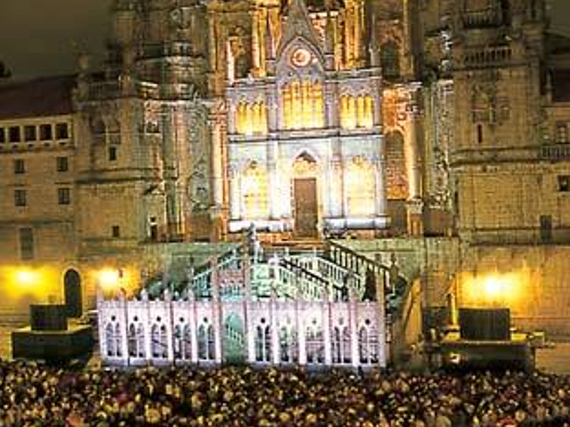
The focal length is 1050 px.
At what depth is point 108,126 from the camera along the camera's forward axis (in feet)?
230

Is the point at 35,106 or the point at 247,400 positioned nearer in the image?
the point at 247,400

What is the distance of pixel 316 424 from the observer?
34.1m

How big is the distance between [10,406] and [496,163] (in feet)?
107

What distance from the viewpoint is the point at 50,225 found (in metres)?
71.7

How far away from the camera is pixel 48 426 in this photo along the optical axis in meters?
36.4

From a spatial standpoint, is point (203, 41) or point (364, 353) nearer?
point (364, 353)

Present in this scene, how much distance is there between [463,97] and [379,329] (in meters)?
17.6

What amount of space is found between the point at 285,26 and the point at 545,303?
78.7 ft

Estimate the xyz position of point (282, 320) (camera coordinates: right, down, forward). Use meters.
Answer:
(-0.13, 5.32, 52.84)

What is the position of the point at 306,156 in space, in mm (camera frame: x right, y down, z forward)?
(1369, -3752, 68388)

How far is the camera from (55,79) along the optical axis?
253 ft

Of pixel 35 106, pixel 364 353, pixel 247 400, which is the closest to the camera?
pixel 247 400

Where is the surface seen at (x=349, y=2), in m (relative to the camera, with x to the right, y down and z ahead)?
(4.20, -13.68, 67.63)

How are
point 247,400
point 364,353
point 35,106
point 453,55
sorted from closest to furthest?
point 247,400 → point 364,353 → point 453,55 → point 35,106

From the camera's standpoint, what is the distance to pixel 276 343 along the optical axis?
52.8 meters

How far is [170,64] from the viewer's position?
72578 millimetres

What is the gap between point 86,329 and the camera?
6112cm

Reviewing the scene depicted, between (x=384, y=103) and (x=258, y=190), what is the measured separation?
10.3m

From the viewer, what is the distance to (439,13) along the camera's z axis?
6678 cm

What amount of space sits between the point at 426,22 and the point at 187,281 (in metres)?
23.6

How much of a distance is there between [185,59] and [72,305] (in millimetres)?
18595
